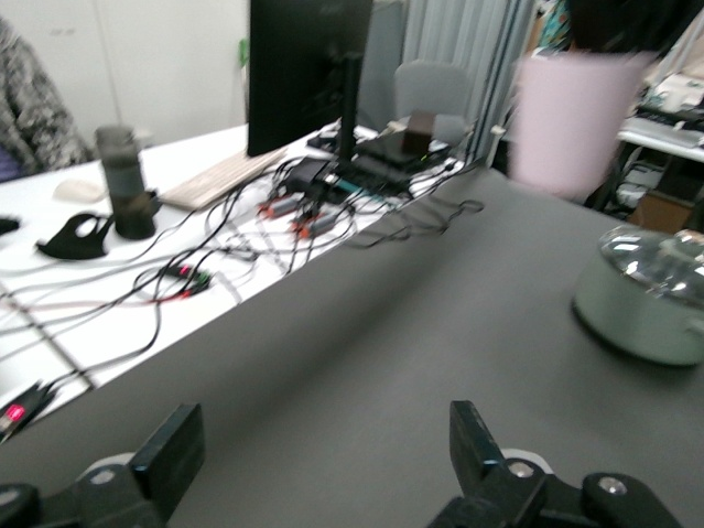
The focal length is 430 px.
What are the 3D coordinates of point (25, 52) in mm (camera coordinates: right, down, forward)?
(-967, -627, 1271)

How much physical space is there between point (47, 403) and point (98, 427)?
0.082 m

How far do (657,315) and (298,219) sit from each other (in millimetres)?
692

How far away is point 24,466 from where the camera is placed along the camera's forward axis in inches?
18.68

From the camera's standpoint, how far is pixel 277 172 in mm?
1093

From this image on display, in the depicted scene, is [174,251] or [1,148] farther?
[1,148]

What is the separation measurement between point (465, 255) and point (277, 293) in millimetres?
423

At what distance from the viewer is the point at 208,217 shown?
954 millimetres

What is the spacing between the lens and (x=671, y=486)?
0.536 m

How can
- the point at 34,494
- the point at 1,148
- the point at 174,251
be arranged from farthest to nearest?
the point at 1,148, the point at 174,251, the point at 34,494

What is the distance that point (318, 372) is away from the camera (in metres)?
0.626

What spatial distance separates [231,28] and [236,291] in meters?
2.208

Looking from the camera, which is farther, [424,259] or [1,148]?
[1,148]

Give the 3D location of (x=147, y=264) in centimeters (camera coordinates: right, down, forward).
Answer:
(-38.5, 0.0, 80.0)

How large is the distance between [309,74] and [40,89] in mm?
914

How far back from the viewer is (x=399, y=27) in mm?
2400

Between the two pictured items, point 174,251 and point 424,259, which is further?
point 424,259

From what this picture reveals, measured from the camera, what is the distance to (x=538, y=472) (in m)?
0.103

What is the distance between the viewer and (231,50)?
8.095 feet

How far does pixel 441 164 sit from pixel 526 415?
87.5 centimetres

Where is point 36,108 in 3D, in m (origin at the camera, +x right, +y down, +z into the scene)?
(-0.930, -0.459, 1.260)

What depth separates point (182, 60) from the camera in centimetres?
226.0

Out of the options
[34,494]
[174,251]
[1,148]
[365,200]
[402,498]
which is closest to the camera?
[34,494]
